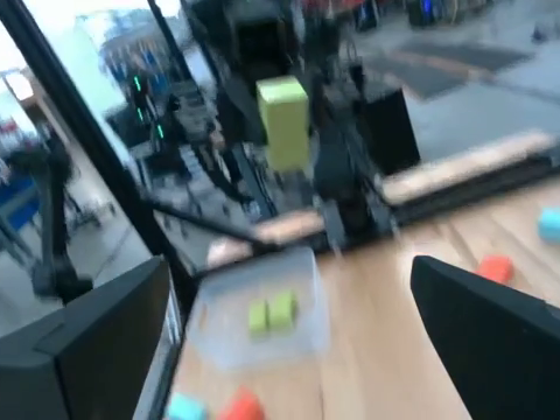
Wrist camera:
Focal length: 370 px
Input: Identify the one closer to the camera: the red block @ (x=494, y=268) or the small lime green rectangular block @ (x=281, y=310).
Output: The red block
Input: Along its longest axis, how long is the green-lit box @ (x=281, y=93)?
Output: 2.8 in
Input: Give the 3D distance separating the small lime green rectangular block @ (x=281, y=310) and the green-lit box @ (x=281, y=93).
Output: 15.0 in
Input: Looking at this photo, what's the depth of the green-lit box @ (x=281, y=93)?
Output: 10.3 in
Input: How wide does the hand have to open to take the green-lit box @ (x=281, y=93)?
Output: 1.2 in
